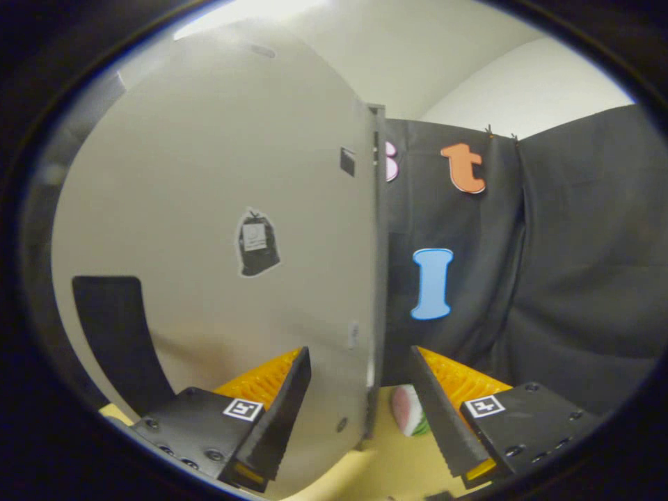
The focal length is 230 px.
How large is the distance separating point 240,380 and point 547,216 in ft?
3.566

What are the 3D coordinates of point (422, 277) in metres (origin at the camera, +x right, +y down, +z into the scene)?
(0.313, 0.112, 0.768)

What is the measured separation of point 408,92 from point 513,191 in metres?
1.248

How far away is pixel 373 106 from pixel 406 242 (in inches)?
21.79

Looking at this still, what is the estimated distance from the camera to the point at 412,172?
80.3 cm

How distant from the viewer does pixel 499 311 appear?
75.2 cm

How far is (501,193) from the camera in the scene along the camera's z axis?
0.750 m

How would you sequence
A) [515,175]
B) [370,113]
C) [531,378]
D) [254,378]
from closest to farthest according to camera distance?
[254,378]
[370,113]
[531,378]
[515,175]

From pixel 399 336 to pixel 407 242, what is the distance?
1.336 feet

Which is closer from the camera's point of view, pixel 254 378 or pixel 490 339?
pixel 254 378

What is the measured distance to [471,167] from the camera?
0.771 metres

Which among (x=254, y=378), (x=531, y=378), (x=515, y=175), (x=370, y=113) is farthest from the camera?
(x=515, y=175)

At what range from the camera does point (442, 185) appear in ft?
2.574

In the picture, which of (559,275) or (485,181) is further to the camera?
(485,181)

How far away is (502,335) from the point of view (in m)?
0.747

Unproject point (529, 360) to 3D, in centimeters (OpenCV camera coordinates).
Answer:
(78.3, 51.6, 56.0)

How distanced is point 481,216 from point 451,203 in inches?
5.53

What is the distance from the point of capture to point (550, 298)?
0.563 metres

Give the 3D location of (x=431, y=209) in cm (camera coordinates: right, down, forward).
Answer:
(35.8, -17.9, 78.6)

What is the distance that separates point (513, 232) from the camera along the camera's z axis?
73.9 centimetres

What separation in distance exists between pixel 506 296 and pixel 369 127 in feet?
2.986

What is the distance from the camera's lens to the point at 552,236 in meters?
0.591

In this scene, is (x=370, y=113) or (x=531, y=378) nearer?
(x=370, y=113)
